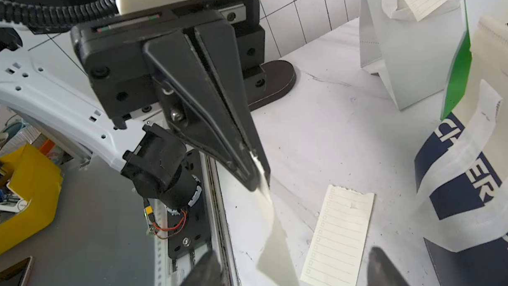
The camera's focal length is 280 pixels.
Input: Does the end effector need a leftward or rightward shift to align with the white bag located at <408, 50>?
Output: Right for the white bag located at <408, 50>.
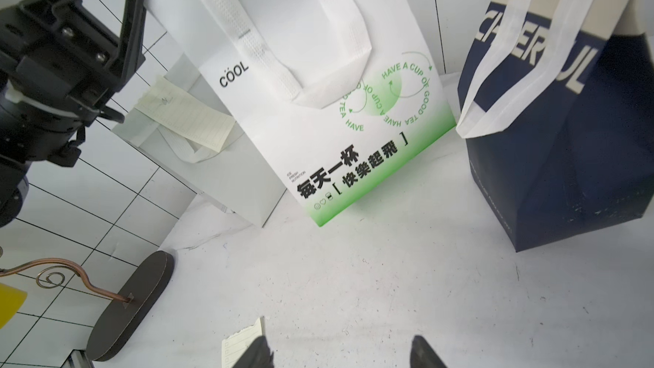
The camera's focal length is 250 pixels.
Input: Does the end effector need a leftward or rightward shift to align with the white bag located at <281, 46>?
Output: Left for the white bag located at <281, 46>.
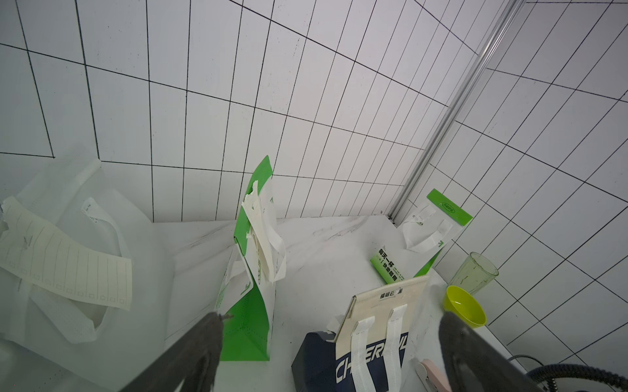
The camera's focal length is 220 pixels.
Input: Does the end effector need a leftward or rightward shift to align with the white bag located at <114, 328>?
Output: Left for the white bag located at <114, 328>.
